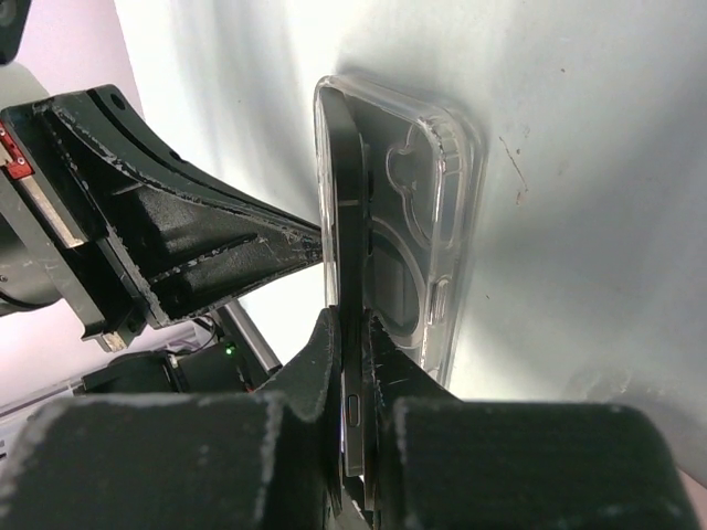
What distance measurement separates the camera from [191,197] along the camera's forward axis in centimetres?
17.6

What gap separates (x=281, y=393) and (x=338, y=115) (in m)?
0.079

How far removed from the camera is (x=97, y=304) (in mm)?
173

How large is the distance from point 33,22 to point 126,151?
1.439ft

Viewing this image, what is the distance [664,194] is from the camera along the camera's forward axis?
83 mm

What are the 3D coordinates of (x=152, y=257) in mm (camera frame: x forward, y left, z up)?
(186, 89, 4)

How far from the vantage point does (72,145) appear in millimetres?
158

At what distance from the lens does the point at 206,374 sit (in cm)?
43.5

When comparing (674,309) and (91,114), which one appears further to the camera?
(91,114)

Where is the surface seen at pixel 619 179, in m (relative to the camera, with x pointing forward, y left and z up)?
(0.089, -0.054, 0.018)

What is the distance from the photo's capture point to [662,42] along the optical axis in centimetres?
7.5

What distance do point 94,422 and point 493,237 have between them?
0.359 ft

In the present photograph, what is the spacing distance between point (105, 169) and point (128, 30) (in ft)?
1.166

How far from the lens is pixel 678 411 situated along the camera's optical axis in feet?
0.308

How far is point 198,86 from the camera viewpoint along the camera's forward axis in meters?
0.305

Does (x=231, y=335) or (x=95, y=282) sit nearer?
(x=95, y=282)

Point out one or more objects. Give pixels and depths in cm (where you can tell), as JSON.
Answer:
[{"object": "dark phone", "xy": [346, 221], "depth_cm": 11.2}, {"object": "clear phone case", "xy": [442, 221]}]
